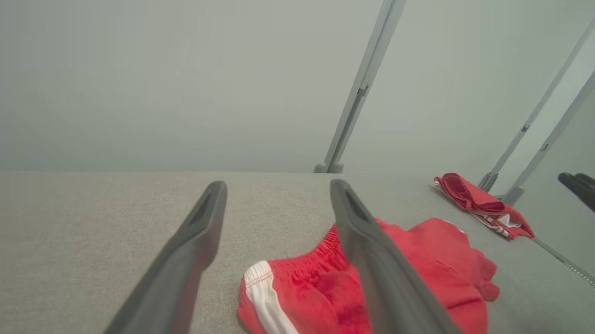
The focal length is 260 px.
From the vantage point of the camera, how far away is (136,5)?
0.45m

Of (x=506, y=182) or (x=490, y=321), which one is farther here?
(x=506, y=182)

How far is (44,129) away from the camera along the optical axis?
1.572ft

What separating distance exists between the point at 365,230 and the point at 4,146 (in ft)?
2.34

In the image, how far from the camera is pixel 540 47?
970mm

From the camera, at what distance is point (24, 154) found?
484mm

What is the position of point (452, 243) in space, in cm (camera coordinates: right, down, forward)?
(18.9, 9.4, 32.5)

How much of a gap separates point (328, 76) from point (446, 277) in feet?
1.89

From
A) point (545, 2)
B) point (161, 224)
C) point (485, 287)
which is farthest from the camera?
point (545, 2)

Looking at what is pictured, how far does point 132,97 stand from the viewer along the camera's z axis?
52.3 cm

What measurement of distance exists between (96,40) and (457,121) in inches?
44.14

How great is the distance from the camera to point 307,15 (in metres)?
0.59

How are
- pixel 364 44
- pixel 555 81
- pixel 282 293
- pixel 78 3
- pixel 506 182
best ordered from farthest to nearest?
pixel 506 182 → pixel 555 81 → pixel 364 44 → pixel 78 3 → pixel 282 293

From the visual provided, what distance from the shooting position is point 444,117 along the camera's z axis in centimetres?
97.2

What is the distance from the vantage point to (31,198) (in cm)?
24.6

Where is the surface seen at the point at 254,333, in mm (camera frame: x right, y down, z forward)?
(-31, 120, 182)

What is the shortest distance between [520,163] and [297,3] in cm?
127.3

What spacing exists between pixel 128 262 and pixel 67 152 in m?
0.48

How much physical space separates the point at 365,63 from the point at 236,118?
0.39 meters

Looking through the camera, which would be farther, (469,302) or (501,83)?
(501,83)

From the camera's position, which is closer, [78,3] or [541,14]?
[78,3]

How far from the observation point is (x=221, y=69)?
573 mm

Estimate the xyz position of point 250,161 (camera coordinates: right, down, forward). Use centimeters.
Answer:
(-13.3, -1.5, 73.0)
